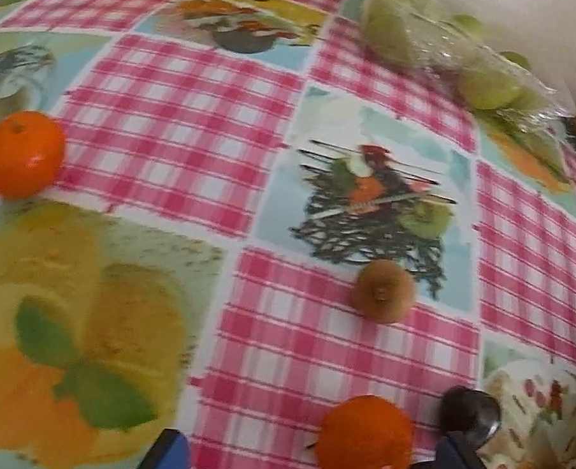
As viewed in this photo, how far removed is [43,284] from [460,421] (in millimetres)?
174

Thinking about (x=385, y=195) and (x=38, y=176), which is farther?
(x=385, y=195)

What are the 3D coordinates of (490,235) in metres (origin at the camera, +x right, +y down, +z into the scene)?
(0.117, -0.004, 0.209)

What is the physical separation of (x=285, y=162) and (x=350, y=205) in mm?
38

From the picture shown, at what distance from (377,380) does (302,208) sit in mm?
83

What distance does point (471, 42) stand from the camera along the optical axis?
22.5cm

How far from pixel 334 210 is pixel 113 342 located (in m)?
0.114

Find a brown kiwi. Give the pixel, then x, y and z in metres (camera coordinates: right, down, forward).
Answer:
(385, 291), at (0.037, 0.021, 0.145)

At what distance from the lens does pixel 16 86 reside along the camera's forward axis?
0.181m

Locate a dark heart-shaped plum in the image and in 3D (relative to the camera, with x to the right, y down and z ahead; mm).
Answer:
(471, 410), at (72, 66, 129)

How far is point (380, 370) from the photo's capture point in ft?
0.494

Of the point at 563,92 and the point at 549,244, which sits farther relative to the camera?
the point at 563,92

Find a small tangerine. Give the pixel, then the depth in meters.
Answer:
(23, 152), 0.129 meters

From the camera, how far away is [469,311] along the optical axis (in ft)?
0.583

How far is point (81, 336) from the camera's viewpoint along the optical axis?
0.419ft

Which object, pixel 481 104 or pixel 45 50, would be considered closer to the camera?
pixel 45 50

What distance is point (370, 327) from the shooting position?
6.27 inches

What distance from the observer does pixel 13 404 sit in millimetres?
107

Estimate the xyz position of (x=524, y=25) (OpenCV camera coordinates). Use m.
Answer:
(0.231, -0.235, 0.312)

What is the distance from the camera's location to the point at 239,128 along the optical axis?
19.6 centimetres
